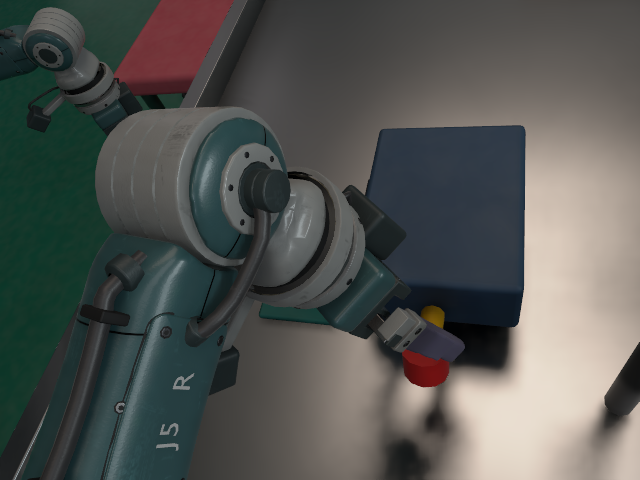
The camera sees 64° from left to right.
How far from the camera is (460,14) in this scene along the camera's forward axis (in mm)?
761

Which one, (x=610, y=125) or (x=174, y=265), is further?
(x=610, y=125)

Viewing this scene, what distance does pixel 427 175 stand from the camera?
0.469 m

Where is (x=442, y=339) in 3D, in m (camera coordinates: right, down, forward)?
(0.076, 0.061, 0.314)

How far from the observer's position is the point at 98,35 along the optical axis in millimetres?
2835

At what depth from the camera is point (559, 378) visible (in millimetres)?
442

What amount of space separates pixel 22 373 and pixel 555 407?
67.61 inches

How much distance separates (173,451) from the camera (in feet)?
0.585

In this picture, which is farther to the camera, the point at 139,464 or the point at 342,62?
the point at 342,62

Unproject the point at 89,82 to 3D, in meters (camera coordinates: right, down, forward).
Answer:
(-0.290, -0.198, 0.640)

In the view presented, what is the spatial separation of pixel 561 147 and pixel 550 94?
89 mm

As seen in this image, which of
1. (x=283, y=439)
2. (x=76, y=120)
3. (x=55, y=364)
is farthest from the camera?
(x=76, y=120)

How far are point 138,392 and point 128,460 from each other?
22 millimetres

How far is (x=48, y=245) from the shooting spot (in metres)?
1.969

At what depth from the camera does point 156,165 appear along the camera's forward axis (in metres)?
0.172

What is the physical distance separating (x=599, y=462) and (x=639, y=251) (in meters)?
0.205

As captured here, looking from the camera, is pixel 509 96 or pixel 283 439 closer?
pixel 283 439

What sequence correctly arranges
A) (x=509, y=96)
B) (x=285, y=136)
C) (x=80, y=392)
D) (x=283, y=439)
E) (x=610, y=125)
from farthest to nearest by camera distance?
(x=285, y=136) > (x=509, y=96) > (x=610, y=125) > (x=283, y=439) > (x=80, y=392)

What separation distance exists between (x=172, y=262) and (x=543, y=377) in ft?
1.265

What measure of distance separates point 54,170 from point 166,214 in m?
2.361

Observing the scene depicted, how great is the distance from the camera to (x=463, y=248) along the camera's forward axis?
41.7 centimetres

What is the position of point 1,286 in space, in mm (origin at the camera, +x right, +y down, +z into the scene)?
(-1194, 174, 1906)

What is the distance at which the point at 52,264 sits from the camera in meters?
1.904
